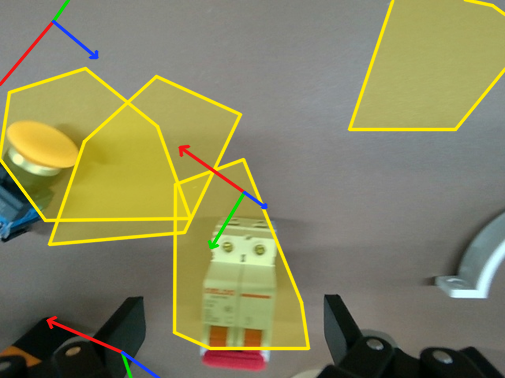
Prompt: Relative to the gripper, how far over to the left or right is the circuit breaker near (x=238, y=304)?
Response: 0.1 inches to the right

